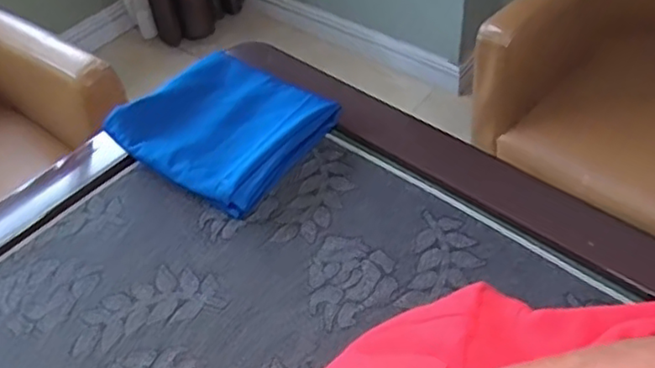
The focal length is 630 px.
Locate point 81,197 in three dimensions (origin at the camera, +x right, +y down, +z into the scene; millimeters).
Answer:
(-281, 16, 724)

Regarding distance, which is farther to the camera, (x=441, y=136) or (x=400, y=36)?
(x=400, y=36)

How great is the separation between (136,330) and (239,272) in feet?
0.372

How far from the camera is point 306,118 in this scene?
2.407ft

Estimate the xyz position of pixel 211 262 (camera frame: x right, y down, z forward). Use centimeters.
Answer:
(-12.1, 8.2, 65.6)

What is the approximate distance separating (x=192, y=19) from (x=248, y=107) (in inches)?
51.27

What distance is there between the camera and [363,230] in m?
0.673

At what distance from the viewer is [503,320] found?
0.578 m

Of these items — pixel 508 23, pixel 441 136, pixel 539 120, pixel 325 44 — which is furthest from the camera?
pixel 325 44

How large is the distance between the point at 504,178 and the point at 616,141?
0.830 m

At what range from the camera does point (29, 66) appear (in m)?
1.092

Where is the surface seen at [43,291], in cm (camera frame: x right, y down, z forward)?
(-29.1, 11.0, 64.7)

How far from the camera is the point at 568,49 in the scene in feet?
4.202

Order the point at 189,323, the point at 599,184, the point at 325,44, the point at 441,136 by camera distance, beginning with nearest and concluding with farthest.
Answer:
the point at 189,323, the point at 441,136, the point at 599,184, the point at 325,44

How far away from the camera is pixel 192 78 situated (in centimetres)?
78.0

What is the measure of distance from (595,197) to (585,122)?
0.349 metres

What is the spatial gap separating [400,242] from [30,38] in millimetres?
823

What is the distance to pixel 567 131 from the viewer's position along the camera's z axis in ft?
4.635

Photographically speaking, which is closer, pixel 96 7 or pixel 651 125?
pixel 651 125

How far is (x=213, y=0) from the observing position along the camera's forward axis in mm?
1936

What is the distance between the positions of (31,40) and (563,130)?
43.24 inches

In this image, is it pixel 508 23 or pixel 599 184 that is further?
pixel 508 23

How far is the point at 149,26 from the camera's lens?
6.341ft
